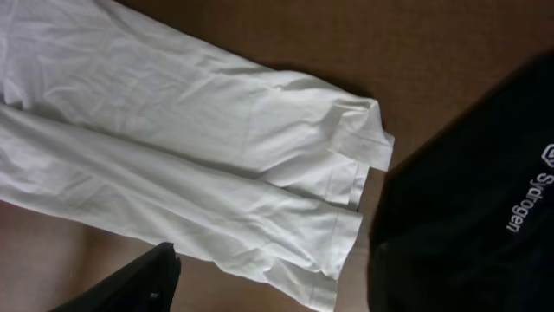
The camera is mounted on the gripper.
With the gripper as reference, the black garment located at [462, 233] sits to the right.
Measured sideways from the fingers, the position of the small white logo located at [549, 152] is ten inches right.
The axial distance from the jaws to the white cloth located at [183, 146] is nine inches.
